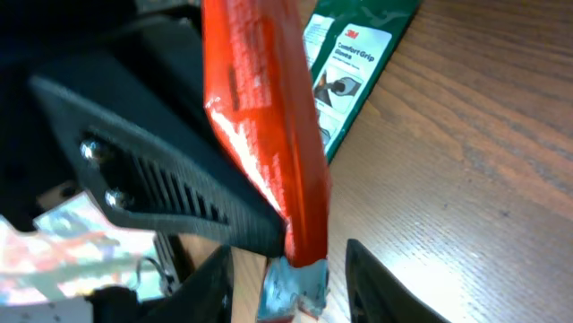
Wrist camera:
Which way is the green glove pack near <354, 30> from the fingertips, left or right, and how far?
Right by 7.3 cm
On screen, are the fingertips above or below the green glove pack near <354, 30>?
Below
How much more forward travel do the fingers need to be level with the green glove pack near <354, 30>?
Around 26.2 cm
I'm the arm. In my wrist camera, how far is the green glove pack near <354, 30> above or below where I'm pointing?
Up by 6.9 cm
